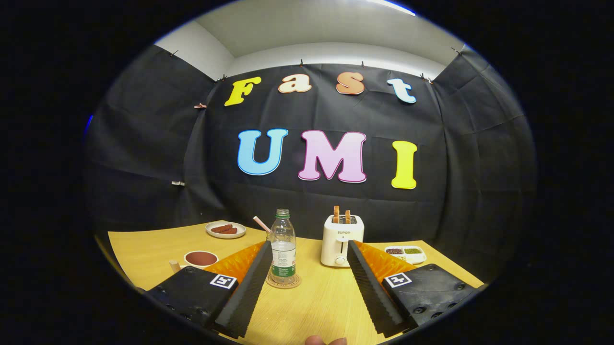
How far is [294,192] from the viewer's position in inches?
30.88

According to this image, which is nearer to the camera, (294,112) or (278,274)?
(278,274)

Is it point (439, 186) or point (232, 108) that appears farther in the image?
point (232, 108)

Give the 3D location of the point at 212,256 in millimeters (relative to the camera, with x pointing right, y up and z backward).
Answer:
(-230, -209, -269)

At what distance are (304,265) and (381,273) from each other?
43.0 centimetres

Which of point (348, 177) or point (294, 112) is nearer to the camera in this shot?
point (348, 177)

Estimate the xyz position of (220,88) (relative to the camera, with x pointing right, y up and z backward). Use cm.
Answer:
(-85.7, 97.1, -105.2)

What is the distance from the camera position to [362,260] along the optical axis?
0.092 m

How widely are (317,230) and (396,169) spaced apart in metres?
0.533

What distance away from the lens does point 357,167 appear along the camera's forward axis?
74.9 cm

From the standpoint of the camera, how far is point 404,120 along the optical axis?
749 mm

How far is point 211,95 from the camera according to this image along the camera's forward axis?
3.480 ft

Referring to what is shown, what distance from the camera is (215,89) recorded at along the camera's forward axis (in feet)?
3.506

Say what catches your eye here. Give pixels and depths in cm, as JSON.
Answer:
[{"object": "coaster", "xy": [283, 282], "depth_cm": 30.0}]

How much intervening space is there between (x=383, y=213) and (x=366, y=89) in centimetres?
86.8

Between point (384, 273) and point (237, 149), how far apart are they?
100.7 cm

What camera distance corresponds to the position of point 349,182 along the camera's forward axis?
29.45 inches

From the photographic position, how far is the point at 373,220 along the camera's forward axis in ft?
2.326
